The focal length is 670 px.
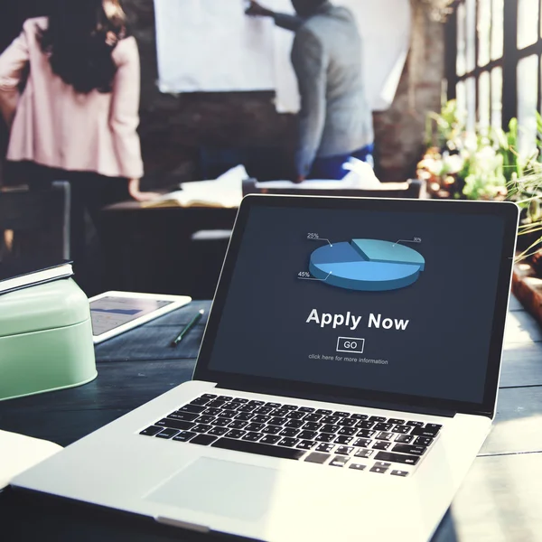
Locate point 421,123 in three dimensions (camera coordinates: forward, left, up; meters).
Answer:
(4.71, -1.05, 1.03)

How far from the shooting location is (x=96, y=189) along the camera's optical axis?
4727 mm

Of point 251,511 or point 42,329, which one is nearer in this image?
point 251,511

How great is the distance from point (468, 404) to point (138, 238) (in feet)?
9.78

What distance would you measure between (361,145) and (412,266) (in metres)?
3.99

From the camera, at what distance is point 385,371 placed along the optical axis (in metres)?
0.73

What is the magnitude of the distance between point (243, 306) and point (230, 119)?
13.3 feet

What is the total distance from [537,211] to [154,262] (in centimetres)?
229

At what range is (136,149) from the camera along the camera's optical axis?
4746mm

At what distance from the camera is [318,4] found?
450 cm

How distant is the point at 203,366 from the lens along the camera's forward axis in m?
0.81

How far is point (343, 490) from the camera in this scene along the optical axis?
20.6 inches

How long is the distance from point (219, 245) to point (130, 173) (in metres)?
1.71

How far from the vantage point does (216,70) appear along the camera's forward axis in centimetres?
470

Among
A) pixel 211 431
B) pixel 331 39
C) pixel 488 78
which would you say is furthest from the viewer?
pixel 331 39

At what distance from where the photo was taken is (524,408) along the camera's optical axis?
75cm

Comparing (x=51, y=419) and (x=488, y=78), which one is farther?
(x=488, y=78)

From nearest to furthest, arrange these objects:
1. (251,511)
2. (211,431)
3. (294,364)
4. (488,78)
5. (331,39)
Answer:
(251,511)
(211,431)
(294,364)
(488,78)
(331,39)

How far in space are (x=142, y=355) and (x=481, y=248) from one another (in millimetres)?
506

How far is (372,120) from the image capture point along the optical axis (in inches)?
184

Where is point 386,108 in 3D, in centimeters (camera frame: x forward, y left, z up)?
(466, -80, 112)

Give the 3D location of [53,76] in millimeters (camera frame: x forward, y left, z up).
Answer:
(4621, 1489, 1334)

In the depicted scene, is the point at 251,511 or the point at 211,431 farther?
the point at 211,431
